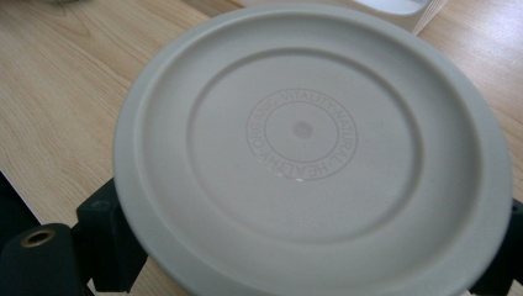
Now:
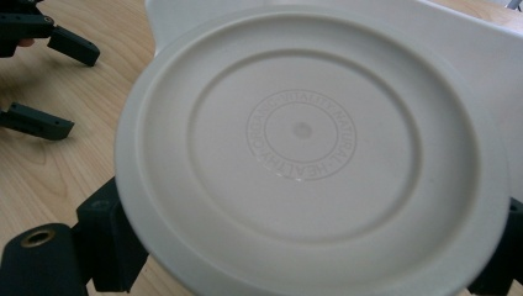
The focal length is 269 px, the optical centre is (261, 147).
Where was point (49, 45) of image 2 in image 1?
out of view
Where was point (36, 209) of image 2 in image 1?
[63, 44]
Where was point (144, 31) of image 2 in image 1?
out of view
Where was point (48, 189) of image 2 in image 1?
[72, 32]
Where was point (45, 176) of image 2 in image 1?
[67, 24]
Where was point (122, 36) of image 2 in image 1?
out of view
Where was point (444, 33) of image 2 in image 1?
out of view
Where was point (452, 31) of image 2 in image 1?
out of view
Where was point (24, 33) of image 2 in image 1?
out of view
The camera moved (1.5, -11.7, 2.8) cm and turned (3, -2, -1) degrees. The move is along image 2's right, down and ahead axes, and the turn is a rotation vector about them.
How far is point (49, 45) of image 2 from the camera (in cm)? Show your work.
In image 1: out of view, so can't triangulate
Depth ≈ 25.6 cm
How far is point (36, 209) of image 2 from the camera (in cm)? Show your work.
In image 1: (63, 44)
Lens distortion: small
Corrected for the turn = (63, 44) rotated by (-3, 2, 1) degrees = (82, 59)
Disparity in y = 59 - 209 = -150 px
Pixels from centre = 59 - 147 = -88 px
Depth = (focal length * move down - pixels from centre * move ahead) / disparity = (269 * (-11.7) - (-88) * 2.8) / (-150) = (-3147.3 - (-246.4)) / (-150) = -2900.9 / (-150) = 19.3 cm
